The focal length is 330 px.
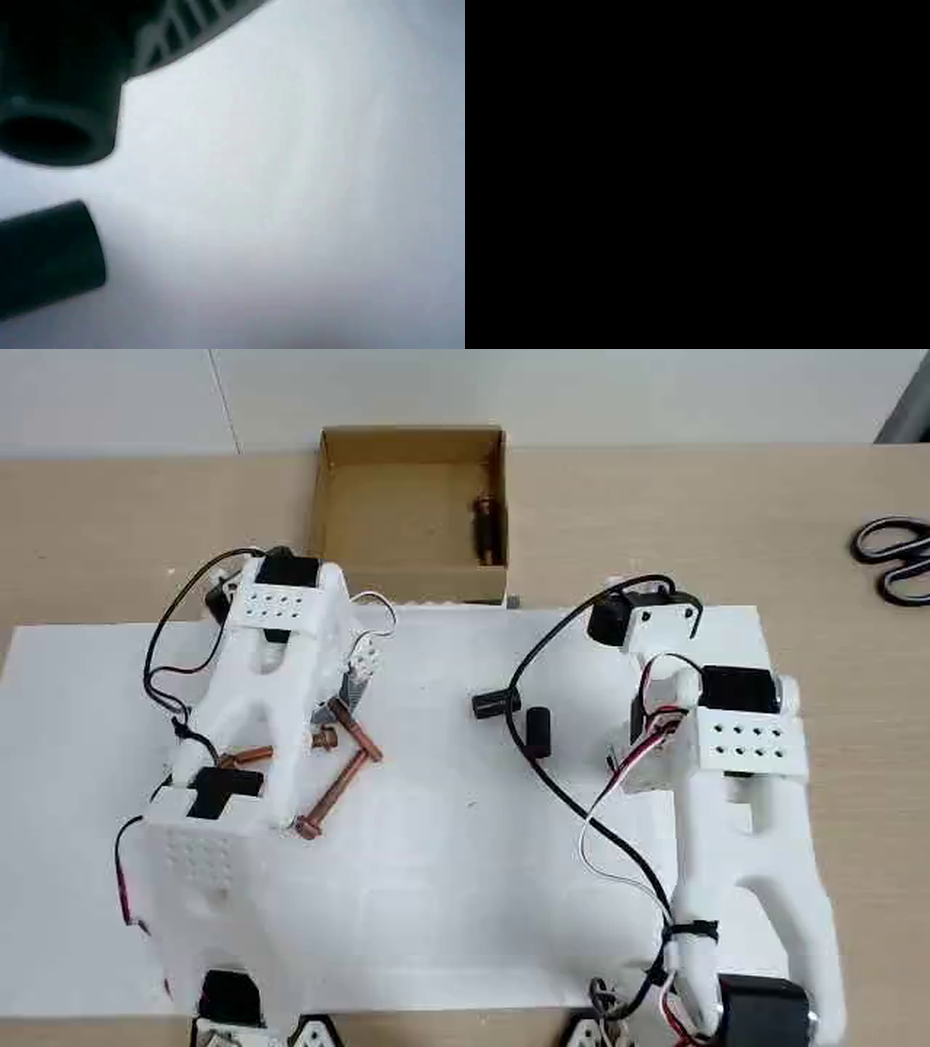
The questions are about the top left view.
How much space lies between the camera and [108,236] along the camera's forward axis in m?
0.204

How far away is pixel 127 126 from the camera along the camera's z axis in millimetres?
182

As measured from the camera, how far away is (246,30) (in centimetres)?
16.6

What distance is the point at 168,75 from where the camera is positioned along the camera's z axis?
0.565 feet
